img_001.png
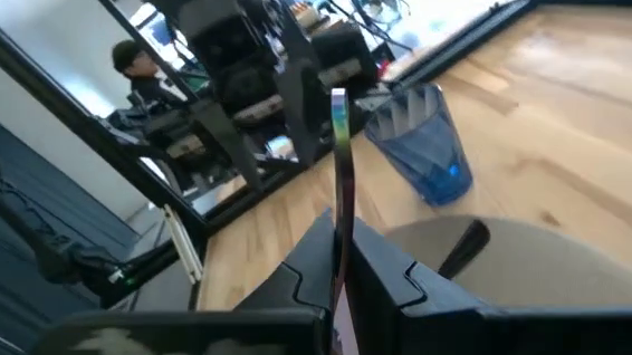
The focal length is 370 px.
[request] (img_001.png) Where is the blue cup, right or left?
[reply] Right
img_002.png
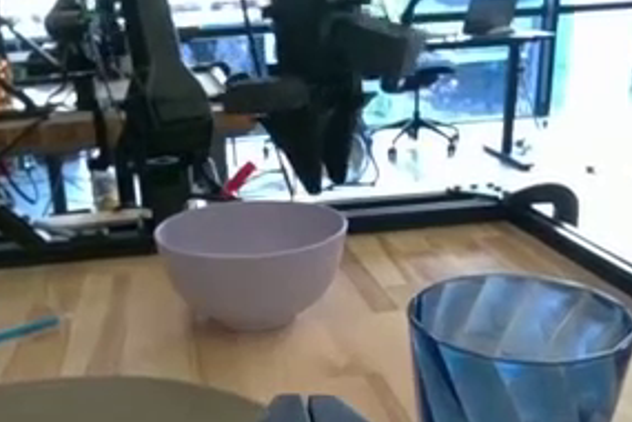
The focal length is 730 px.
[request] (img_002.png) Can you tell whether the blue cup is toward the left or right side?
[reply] Right
